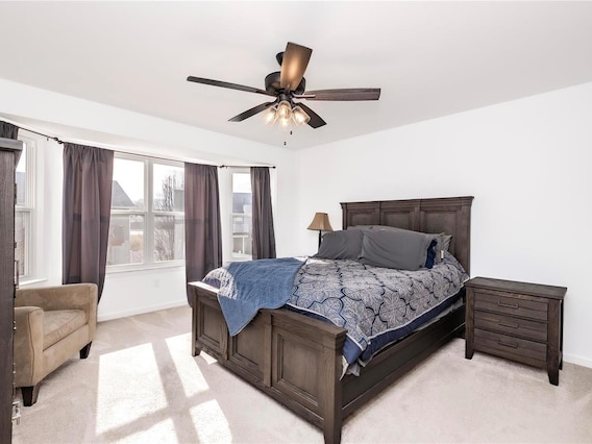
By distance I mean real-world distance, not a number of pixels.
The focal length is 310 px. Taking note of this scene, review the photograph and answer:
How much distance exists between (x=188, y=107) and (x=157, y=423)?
2871mm

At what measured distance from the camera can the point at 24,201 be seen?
3375 mm

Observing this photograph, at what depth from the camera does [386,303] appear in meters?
2.17

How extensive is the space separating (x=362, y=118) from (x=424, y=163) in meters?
0.96

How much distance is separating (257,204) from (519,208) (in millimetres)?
3391

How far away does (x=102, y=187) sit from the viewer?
3.82 m

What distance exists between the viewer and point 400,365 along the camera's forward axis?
7.68ft

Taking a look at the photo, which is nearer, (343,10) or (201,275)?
(343,10)

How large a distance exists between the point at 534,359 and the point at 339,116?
2.98 meters

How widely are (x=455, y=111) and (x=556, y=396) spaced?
2.78 meters

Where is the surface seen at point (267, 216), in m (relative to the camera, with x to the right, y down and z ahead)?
(-0.45, -0.09, 4.93)

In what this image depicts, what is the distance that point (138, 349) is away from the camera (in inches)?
119

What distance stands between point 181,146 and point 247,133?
2.97 feet

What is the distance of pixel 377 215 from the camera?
4148 mm

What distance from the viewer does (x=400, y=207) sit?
394 centimetres

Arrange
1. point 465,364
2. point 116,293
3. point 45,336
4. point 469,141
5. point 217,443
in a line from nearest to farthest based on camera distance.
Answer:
point 217,443
point 45,336
point 465,364
point 469,141
point 116,293

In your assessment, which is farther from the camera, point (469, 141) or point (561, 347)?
point (469, 141)

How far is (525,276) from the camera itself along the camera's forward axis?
304cm

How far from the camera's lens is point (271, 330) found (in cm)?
214

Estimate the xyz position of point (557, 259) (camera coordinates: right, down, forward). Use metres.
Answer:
(2.44, 0.34, 2.86)

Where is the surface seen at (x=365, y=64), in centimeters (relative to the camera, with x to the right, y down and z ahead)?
(54, -123, 240)

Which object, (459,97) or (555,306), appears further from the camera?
(459,97)

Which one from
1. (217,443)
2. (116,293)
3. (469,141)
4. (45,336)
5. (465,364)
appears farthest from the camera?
(116,293)
